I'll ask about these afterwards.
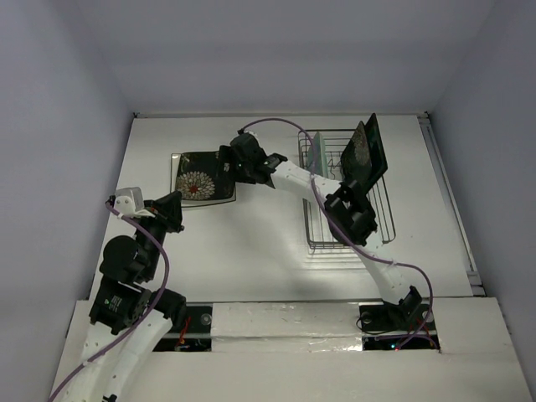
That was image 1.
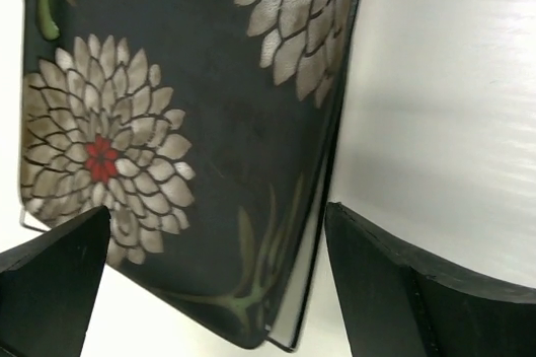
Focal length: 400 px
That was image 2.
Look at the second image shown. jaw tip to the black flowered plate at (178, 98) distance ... 7.1 cm
